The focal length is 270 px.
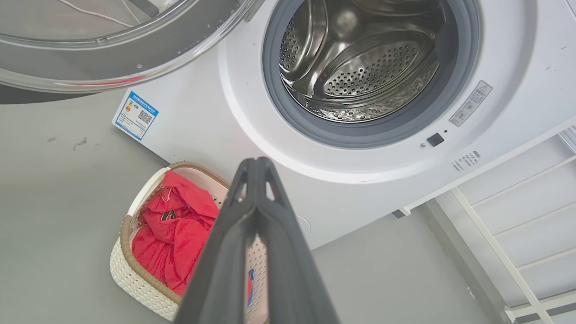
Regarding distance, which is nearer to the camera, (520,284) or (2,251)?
(2,251)

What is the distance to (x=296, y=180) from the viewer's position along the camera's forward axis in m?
0.60

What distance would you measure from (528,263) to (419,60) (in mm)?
1730

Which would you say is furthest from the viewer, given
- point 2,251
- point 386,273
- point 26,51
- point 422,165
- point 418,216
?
point 418,216

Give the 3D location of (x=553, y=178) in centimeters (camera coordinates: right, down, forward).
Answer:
(152.8, 9.5, 158.3)

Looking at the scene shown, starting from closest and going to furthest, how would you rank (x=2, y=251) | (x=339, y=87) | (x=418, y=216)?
(x=2, y=251), (x=339, y=87), (x=418, y=216)

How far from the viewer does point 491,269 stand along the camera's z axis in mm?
1865

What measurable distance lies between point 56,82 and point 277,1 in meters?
0.33

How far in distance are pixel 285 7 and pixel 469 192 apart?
189.1 cm

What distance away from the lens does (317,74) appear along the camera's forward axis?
2.754 feet

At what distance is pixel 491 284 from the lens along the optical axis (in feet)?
6.07

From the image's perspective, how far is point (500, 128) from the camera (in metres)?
0.47

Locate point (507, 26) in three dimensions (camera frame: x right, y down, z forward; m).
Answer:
(0.317, -0.195, 0.384)

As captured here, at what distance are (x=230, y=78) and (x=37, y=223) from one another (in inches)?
16.23

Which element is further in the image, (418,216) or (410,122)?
(418,216)

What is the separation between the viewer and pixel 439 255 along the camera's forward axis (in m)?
1.50

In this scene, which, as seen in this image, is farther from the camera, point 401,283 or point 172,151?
point 401,283

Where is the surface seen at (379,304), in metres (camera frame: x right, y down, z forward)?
(0.301, 0.473, 0.922)

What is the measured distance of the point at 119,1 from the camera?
872 millimetres

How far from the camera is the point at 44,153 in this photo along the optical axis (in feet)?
1.54

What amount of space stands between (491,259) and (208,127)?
2125mm

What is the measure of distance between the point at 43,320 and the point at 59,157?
288mm

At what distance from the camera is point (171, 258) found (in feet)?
1.52
